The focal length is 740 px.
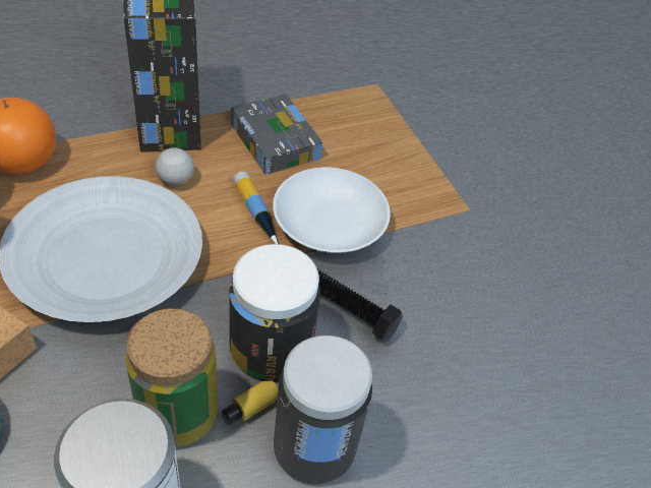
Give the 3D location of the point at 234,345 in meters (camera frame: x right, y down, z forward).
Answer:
(-0.077, 0.086, 0.630)

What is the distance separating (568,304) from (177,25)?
1.544 feet

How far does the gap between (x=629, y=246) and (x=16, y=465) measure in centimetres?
63.3

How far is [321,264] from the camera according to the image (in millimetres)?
738

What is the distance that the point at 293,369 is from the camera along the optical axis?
518 mm

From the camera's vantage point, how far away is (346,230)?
76.5cm

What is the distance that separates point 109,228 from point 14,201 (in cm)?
10.3

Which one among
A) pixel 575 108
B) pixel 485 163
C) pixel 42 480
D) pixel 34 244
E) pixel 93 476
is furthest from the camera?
pixel 575 108

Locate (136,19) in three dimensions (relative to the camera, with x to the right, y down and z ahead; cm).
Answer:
(-17.6, -20.9, 69.8)

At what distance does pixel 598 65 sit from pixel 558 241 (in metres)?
0.371

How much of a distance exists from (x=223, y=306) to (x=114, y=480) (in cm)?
24.8

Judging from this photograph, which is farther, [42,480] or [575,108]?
[575,108]

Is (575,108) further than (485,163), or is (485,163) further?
(575,108)

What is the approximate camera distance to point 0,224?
2.406 feet

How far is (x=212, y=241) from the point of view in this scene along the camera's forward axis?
2.440ft

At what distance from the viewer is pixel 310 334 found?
621 millimetres

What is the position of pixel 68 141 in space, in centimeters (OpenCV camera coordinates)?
(-28.0, -11.1, 81.9)

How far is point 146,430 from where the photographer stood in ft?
1.599

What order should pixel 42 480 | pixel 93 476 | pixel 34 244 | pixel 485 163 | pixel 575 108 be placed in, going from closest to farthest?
pixel 93 476 → pixel 42 480 → pixel 34 244 → pixel 485 163 → pixel 575 108

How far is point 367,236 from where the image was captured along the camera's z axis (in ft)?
2.475

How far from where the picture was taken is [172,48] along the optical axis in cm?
72.7

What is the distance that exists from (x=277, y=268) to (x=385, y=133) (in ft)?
1.126
